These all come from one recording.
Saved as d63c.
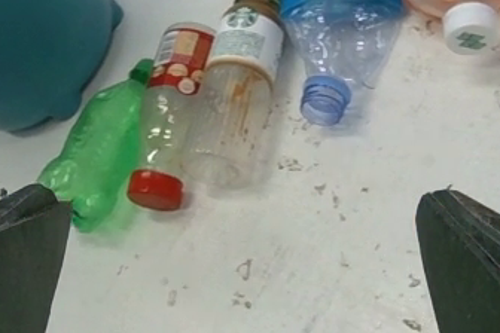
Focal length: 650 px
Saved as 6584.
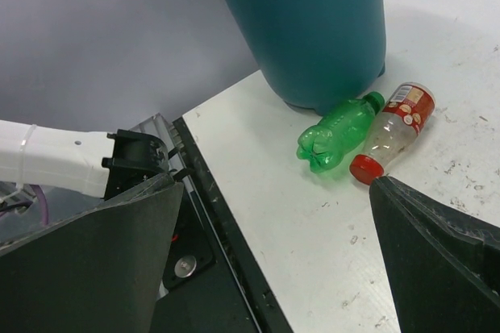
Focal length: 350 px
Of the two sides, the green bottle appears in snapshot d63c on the left.
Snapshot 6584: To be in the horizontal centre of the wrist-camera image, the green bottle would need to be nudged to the left.
